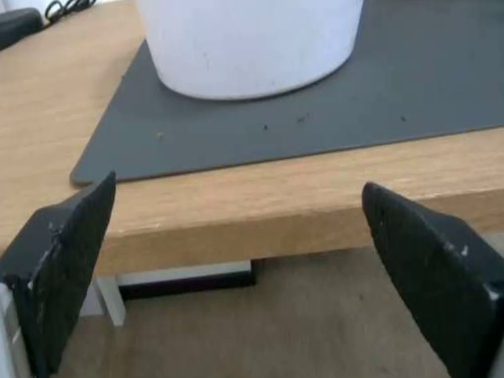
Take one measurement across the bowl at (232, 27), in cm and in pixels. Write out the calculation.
True span ≈ 16.9 cm
Edges: (144, 27), (357, 27)
Span in the image = 357 - 144 = 213 px
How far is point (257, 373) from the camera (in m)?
0.911
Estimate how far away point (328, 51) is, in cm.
23.8
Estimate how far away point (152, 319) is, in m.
1.073
